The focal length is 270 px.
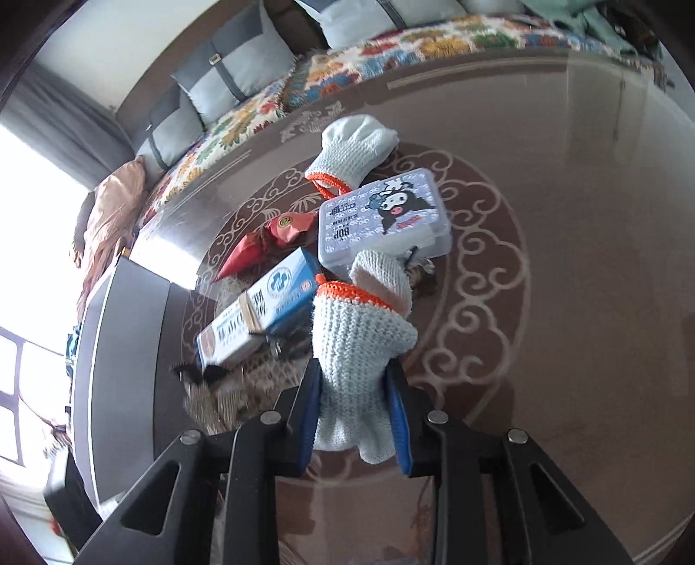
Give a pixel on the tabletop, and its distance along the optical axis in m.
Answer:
[565, 261], 0.134 m

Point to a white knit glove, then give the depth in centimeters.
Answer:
[356, 348], 9.6 centimeters

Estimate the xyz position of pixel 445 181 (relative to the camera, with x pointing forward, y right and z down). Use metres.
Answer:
(0.196, 0.076, -0.096)

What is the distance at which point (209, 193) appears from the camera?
1.329 feet

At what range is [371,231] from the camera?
16.7 cm

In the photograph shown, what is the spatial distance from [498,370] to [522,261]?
0.237 feet

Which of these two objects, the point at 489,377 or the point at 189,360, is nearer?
the point at 489,377

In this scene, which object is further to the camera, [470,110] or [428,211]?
[470,110]

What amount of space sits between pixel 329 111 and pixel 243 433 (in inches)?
16.31

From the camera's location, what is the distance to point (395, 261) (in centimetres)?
10.6

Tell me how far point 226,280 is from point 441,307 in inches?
9.01

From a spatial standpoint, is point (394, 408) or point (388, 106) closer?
point (394, 408)

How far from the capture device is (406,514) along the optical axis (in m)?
0.12

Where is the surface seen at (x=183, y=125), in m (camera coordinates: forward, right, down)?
(0.911, -0.827, -0.848)

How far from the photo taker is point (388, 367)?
103 mm

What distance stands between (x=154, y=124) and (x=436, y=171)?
153.1 cm

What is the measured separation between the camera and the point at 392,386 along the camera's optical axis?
3.56 inches

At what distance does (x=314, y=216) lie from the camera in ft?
0.72

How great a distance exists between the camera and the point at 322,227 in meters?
0.19
